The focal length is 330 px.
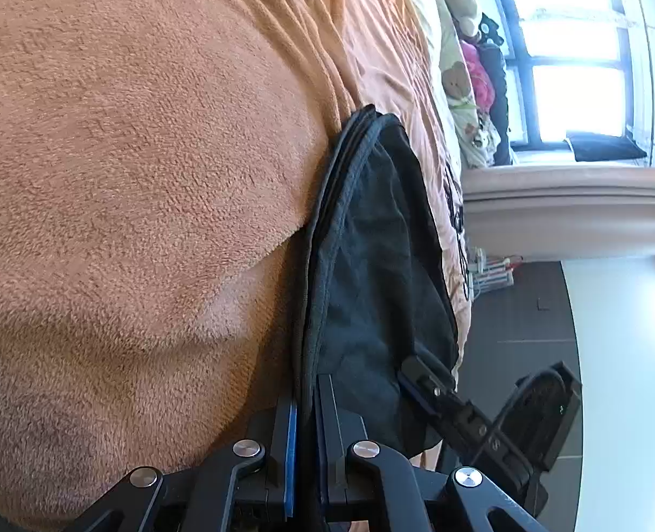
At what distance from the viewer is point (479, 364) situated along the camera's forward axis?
5.643ft

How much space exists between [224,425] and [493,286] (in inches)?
84.58

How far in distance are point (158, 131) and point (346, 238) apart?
10.9 cm

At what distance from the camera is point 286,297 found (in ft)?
0.474

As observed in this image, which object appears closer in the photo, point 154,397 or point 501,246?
point 154,397

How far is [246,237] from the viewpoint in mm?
125

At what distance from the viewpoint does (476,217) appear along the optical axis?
70.62 inches

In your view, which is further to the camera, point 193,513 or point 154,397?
point 154,397

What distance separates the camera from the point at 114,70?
0.071m

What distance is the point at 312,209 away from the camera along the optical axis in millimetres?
173

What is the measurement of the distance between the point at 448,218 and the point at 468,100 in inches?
45.25

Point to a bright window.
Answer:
(563, 58)

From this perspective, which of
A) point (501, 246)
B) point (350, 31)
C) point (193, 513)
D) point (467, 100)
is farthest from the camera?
point (501, 246)

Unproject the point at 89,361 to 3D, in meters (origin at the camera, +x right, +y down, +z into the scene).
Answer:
(-0.058, 0.022, 0.063)

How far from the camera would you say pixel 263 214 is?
0.137 meters

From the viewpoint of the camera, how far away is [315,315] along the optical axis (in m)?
0.133

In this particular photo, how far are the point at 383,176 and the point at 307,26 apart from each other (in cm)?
12.7

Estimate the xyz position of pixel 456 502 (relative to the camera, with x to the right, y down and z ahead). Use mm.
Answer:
(29, 50, 54)
